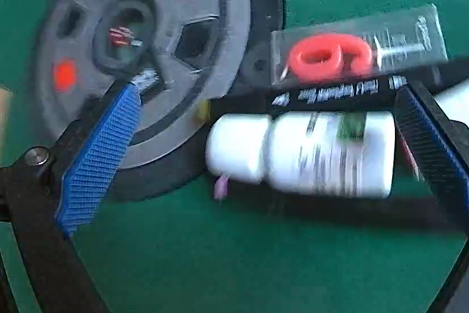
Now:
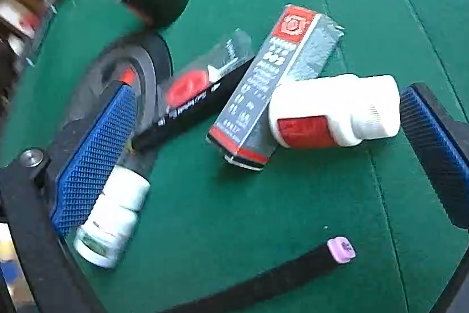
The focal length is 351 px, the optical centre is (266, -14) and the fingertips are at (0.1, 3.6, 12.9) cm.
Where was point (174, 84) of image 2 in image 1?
[305, 43]
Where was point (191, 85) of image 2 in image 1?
[339, 56]
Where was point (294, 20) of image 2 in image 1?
out of view
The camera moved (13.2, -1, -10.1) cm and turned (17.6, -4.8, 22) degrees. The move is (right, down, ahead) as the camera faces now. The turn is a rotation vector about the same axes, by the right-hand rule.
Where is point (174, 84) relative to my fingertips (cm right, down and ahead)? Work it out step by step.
Match in image 1: (305, 43)
Lens distortion: small
With the camera's turn undone = (305, 43) rotated by (-17.6, 4.8, -22) degrees = (383, 135)
Shift in x = 383 − 174 = 209 px
Pixels from centre = 383 − 266 = 117 px
Depth = (focal length × move right − pixels from centre × move ahead) / shift = (351 × 13.2 − 117 × (-10.1)) / 209 = (4633.2 − (-1181.7)) / 209 = 5814.9 / 209 = 27.8 cm
Right of the camera ≈ -7.7 cm
Down from the camera ≈ 8.2 cm
From the fingertips = (right, down, depth) − fingertips = (-7.7, 8.2, 27.8) − (0.1, 3.6, 12.9) = (-7.8, 4.6, 14.9) cm
Would the fingertips close on that exact spot? no
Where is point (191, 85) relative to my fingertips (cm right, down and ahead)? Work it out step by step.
Match in image 1: (339, 56)
Lens distortion: small
With the camera's turn undone = (339, 56) rotated by (-17.6, 4.8, -22) degrees = (425, 135)
Shift in x = 425 − 191 = 234 px
Pixels from centre = 425 − 266 = 159 px
Depth = (focal length × move right − pixels from centre × move ahead) / shift = (351 × 13.2 − 159 × (-10.1)) / 234 = (4633.2 − (-1605.9)) / 234 = 6239.1 / 234 = 26.7 cm
Right of the camera ≈ -6.0 cm
Down from the camera ≈ 7.9 cm
From the fingertips = (right, down, depth) − fingertips = (-6.0, 7.9, 26.7) − (0.1, 3.6, 12.9) = (-6.1, 4.3, 13.8) cm
Would the fingertips close on that exact spot? no
